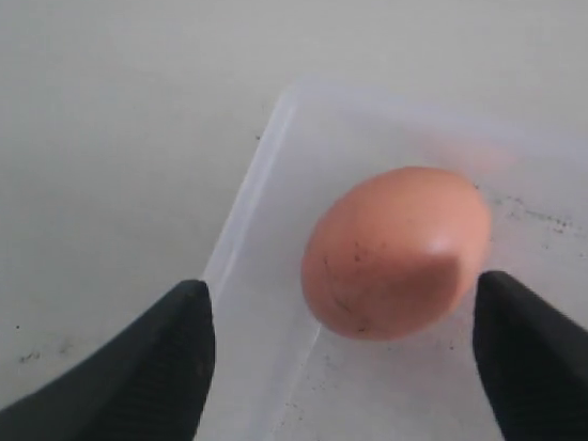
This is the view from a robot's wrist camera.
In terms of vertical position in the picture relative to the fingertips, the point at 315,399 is further down.
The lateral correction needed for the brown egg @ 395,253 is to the right.
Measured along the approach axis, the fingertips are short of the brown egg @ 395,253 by 2 cm.
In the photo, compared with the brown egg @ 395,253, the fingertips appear lower.
